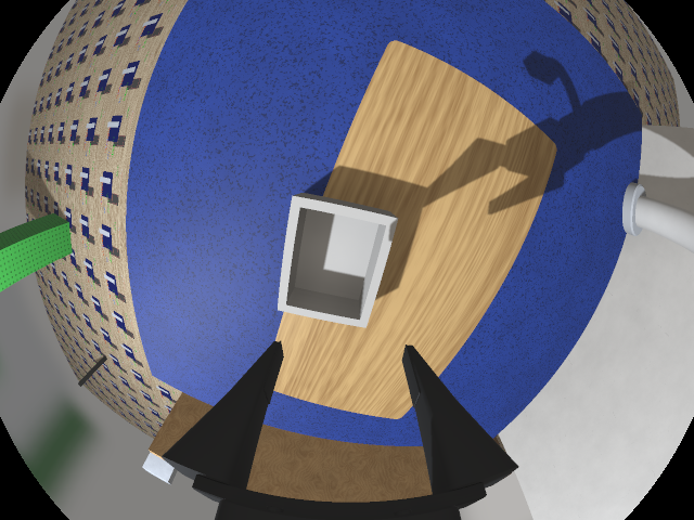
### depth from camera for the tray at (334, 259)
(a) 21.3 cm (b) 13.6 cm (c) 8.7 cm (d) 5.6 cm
(a)

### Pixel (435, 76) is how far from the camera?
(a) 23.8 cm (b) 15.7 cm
(b)

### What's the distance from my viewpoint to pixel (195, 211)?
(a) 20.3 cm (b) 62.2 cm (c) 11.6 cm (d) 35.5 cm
(a)

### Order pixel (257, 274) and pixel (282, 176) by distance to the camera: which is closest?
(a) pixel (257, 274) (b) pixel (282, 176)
(b)

